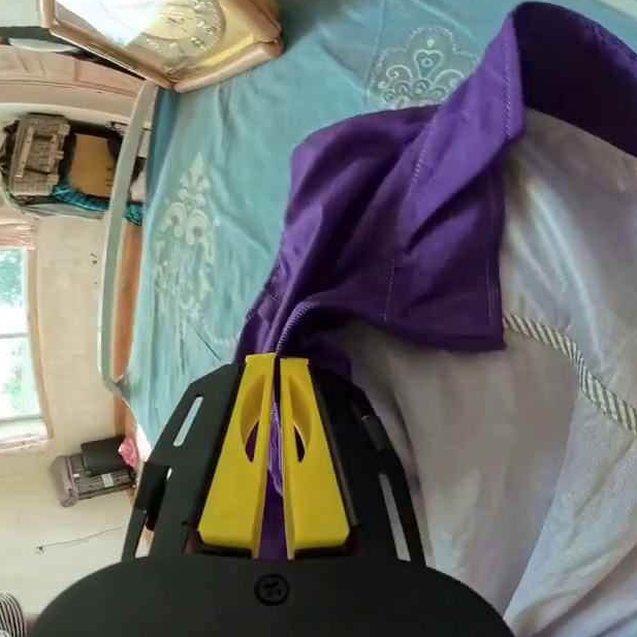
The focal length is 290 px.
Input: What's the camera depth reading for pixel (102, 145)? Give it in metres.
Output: 1.10 m
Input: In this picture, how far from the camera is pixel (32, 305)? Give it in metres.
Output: 1.47 m
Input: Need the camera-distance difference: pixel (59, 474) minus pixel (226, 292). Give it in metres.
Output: 1.53 m
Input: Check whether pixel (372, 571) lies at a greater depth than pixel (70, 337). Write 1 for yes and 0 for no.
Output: 0
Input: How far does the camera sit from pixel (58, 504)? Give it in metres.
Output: 1.78 m
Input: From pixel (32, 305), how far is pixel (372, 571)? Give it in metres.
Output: 2.53 m
